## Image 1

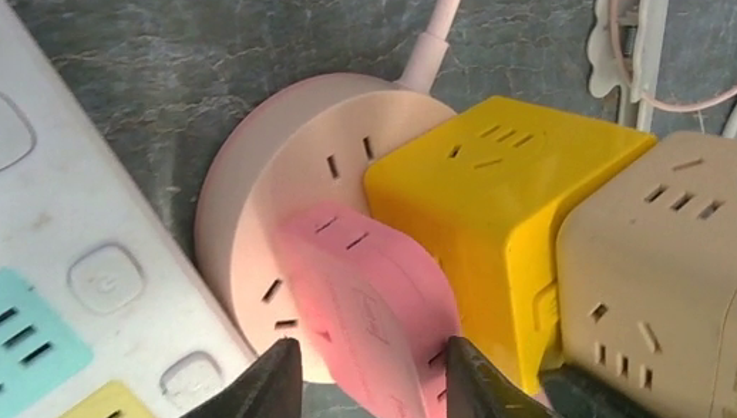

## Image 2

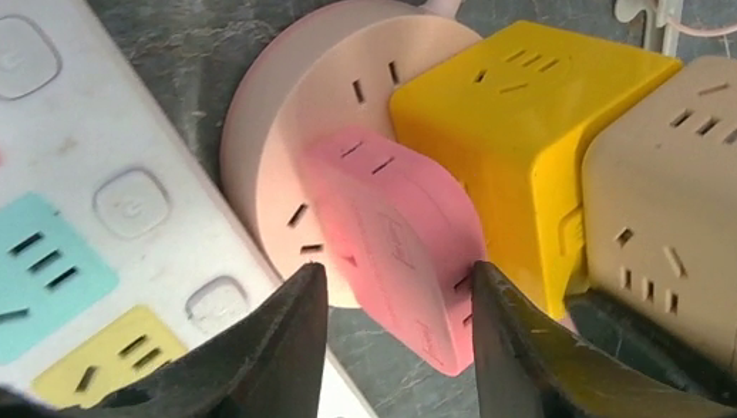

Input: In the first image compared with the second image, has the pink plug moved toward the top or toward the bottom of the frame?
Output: toward the bottom
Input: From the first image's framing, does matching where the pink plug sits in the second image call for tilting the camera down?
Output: yes
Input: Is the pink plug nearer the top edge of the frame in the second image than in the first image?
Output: yes
